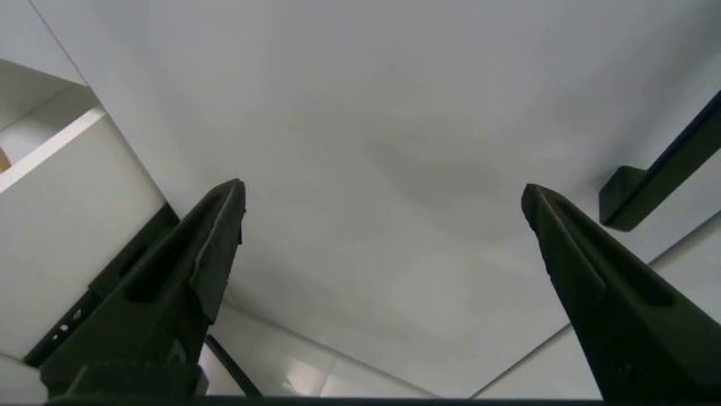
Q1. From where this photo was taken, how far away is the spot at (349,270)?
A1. It's roughly 36.9 cm from the lens.

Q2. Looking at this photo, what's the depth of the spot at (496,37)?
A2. It's 15.4 cm away.

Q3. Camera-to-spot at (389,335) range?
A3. Estimated at 45.3 cm.

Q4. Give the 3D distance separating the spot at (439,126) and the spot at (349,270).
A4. About 20.7 cm apart.

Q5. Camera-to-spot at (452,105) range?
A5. Roughly 18.7 cm from the viewpoint.

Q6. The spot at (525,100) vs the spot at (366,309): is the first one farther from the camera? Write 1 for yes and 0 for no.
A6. 0

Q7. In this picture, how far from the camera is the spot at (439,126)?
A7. 20.0 cm from the camera.

